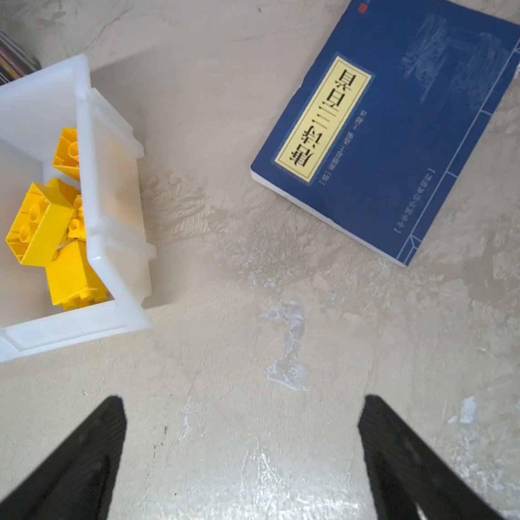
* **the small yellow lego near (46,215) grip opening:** 3.9 centimeters
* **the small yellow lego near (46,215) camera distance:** 21.5 centimeters
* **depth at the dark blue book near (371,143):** 22.5 centimeters
